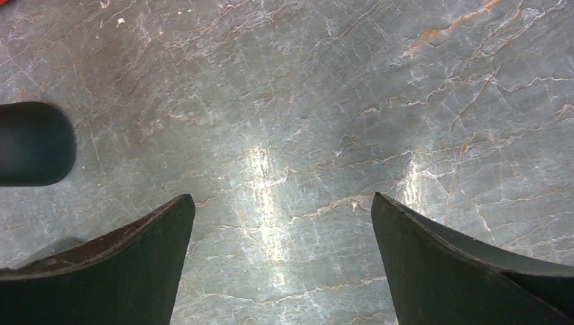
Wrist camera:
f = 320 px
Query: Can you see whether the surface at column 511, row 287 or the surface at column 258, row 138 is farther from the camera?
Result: The surface at column 258, row 138 is further away.
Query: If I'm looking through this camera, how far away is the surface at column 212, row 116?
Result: Somewhere near 291 millimetres.
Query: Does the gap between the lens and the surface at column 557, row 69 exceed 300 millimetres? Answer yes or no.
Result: No.
